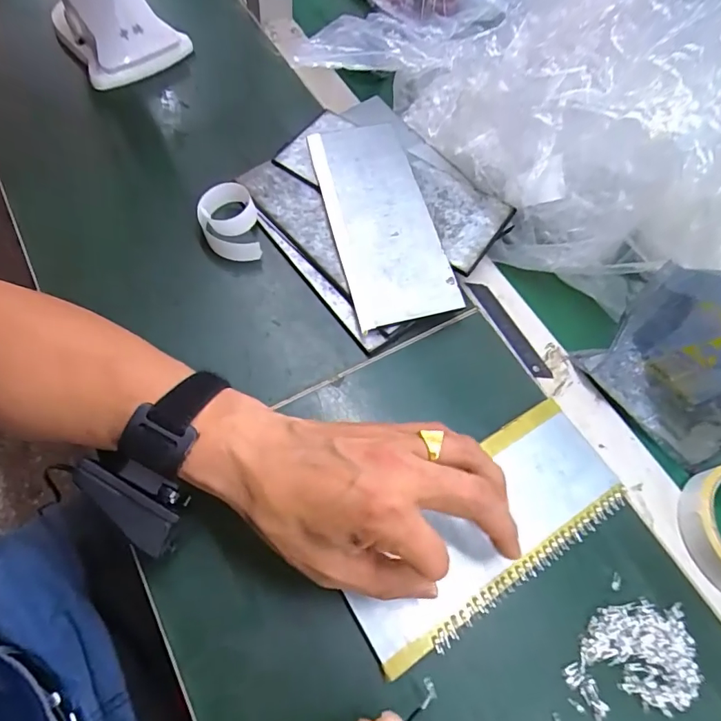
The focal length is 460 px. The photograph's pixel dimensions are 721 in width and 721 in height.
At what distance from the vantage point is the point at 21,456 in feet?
3.177

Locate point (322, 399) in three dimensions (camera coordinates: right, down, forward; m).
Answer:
(-0.027, 0.028, 0.334)

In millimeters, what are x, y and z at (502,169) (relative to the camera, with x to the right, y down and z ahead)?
(125, -168, 409)

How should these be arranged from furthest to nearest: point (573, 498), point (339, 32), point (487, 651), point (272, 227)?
point (339, 32)
point (272, 227)
point (573, 498)
point (487, 651)

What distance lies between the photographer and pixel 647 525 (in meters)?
0.318

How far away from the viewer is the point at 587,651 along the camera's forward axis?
0.280m

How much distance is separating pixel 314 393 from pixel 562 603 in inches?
8.20

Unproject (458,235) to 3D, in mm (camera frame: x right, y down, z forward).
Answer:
(82, -105, 388)

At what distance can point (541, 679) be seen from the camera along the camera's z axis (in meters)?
0.271

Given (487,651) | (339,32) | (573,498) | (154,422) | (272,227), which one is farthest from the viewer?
(339,32)

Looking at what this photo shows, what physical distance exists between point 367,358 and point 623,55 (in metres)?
0.254

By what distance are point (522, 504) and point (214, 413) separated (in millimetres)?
205

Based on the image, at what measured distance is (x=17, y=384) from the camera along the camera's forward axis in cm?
25.5

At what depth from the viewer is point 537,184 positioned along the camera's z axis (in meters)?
0.389

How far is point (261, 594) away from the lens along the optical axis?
0.280 m

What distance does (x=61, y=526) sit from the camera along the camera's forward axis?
1.442 feet

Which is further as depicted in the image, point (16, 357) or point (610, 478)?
point (610, 478)

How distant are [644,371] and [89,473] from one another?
38.1cm

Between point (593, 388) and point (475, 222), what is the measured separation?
165 millimetres

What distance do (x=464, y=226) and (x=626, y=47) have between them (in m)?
0.153

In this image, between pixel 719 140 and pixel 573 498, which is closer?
pixel 719 140

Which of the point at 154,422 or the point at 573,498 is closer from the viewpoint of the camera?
the point at 154,422

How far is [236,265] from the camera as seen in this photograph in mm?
385
